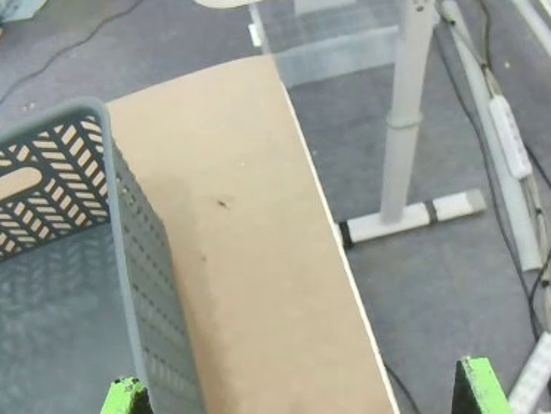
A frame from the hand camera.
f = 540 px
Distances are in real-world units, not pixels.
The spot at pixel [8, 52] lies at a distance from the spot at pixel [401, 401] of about 1.88 m.
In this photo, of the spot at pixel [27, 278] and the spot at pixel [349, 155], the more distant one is the spot at pixel [349, 155].
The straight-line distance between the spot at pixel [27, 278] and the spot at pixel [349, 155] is 1.16 m.
